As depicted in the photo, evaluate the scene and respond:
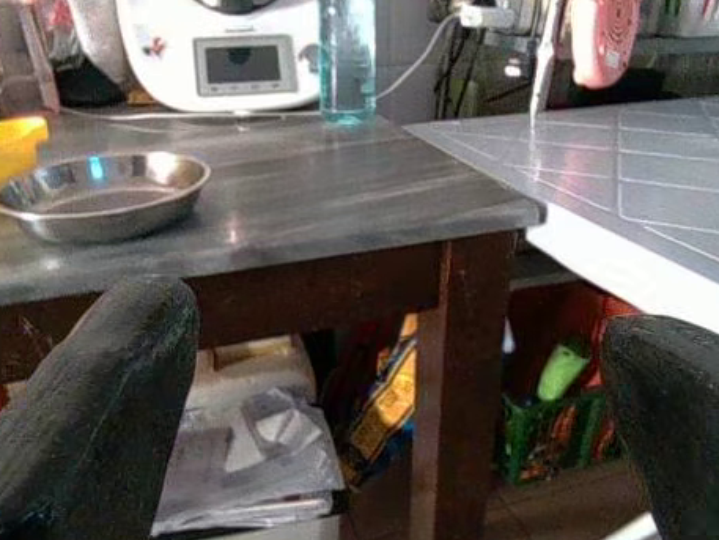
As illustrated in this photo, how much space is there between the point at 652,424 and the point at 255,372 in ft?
3.267

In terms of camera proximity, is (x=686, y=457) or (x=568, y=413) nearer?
(x=686, y=457)

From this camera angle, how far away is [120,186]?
0.546 m

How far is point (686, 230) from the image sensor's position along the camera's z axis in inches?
18.24

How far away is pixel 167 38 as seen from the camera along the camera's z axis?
0.815 meters

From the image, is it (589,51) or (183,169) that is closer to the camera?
(183,169)

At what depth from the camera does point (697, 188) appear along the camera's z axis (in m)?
0.549

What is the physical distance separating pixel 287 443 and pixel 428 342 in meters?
0.406

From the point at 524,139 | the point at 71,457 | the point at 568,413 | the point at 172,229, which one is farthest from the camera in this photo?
the point at 568,413

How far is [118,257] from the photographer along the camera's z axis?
0.447m

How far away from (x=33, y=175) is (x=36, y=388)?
20.01 inches

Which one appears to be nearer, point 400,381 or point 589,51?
point 589,51

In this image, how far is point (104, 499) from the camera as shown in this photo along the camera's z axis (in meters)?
0.067

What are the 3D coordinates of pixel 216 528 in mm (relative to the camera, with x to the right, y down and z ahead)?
(-194, 348, 851)

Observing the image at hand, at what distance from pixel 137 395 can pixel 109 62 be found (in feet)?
3.283

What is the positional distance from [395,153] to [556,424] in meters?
0.634

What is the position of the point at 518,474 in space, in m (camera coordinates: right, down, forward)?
(0.279, 0.360, 1.116)

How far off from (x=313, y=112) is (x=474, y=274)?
0.393 meters

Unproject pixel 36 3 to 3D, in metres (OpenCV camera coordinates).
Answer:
(-0.436, -0.359, 0.861)

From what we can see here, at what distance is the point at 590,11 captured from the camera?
77.2cm

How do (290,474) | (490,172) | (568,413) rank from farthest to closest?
(568,413)
(290,474)
(490,172)

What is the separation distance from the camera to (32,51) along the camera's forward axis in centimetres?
85.9

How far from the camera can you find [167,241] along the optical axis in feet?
1.526
